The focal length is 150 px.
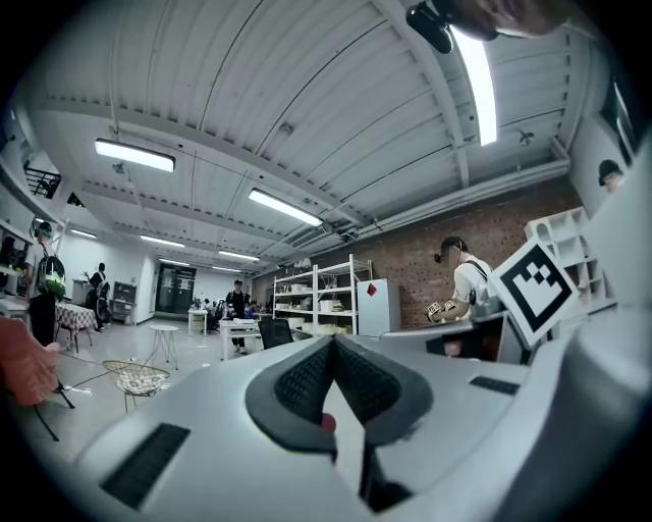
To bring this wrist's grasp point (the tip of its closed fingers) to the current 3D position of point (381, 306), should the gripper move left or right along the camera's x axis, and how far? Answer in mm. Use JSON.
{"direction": "right", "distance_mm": 774}

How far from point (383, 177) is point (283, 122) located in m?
1.523

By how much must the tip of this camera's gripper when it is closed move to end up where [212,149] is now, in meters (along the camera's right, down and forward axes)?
(-1.261, -1.247, 1.116)

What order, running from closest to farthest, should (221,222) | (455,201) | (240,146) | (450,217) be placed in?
(240,146) → (455,201) → (450,217) → (221,222)

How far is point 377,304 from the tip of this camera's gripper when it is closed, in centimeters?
225.7

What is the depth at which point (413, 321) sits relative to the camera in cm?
225.4

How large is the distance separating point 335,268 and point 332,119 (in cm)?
231.3

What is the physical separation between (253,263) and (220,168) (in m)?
3.987

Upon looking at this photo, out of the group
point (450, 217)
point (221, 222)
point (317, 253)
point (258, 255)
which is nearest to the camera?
point (450, 217)

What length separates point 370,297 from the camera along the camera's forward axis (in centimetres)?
226.1

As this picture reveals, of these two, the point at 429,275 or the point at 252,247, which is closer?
the point at 429,275

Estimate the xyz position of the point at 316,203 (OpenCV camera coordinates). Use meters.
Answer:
(-0.201, -0.998, 2.667)

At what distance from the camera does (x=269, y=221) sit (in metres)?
3.226

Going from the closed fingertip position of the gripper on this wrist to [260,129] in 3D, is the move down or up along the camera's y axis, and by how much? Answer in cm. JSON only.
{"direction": "up", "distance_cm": 146.1}

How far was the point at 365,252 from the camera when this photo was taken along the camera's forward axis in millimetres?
3205

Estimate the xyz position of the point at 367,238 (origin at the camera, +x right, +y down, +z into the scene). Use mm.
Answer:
(852, -445, 3217)

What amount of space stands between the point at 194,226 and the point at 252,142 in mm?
3024

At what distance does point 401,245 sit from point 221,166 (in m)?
3.095

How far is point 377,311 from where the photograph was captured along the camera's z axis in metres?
2.136

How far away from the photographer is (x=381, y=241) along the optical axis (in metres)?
2.969

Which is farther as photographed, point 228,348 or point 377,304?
point 228,348

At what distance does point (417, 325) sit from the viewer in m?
2.184

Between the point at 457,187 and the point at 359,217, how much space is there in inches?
74.92

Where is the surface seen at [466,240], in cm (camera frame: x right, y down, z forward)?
(212.8, -28.7, 188.2)

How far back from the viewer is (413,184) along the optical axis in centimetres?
212.2

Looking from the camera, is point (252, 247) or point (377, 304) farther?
point (252, 247)

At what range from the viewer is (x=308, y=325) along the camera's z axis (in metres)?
3.110
